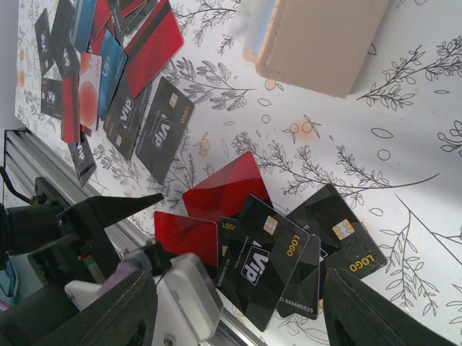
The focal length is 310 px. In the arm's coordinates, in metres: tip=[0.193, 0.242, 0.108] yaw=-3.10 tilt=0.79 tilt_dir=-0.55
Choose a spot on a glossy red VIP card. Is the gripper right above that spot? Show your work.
Glossy red VIP card: at (214, 201)
Where the gripper would land: (361, 231)
Gap right in the picture: about -0.115 m
Gap up in the picture: about 0.009 m
Picture right, in the arm's axes = (cos(yaw), sin(yaw)) = (cos(-3.10), sin(-3.10)) = (-0.999, -0.042)
Picture up, in the arm's axes = (-sin(yaw), cos(yaw)) = (0.042, -0.999)
Move = gap right * picture right + gap up * picture up = -0.115 * (-0.999, -0.042) + 0.009 * (0.042, -0.999) = (0.115, -0.004) m
New position = tip + move = (0.193, 0.242) + (0.115, -0.004) = (0.308, 0.238) m
Length of the move = sqrt(0.115^2 + (-0.004)^2) = 0.115 m
Lined up (within 0.02 m)? 0.115 >= 0.02, so no
